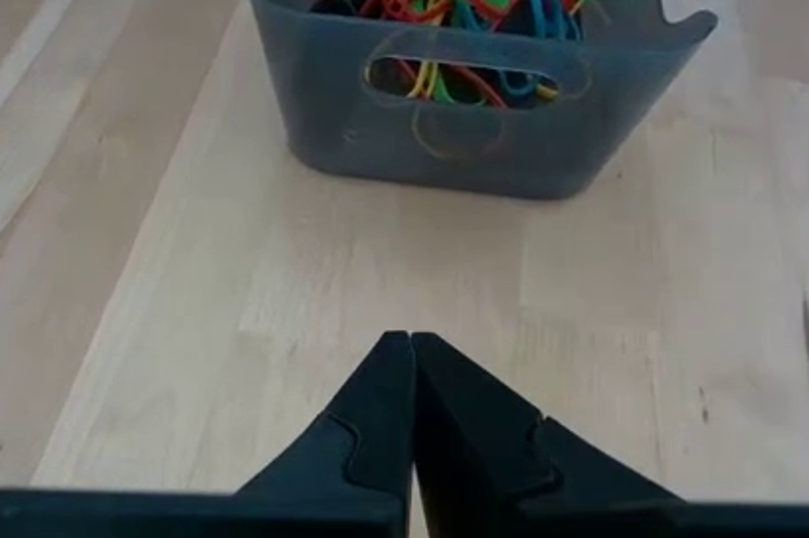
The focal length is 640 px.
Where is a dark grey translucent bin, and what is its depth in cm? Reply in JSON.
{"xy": [366, 133], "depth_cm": 22.2}
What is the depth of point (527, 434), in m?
0.069
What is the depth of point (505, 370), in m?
0.209
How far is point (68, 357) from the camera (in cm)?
21.2
